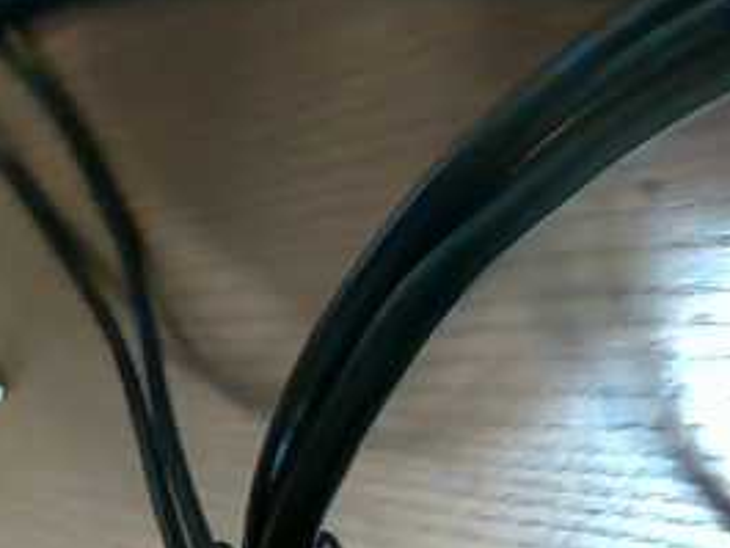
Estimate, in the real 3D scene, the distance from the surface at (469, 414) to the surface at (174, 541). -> Best guess: 0.103m.
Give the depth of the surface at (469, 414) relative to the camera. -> 0.154m or so.
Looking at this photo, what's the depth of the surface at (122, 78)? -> Roughly 0.175m.
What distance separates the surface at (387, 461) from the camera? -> I'd estimate 0.168m.
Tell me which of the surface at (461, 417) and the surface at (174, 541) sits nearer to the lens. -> Pretty sure it's the surface at (461, 417).
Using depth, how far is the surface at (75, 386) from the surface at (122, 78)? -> 0.088m or so.
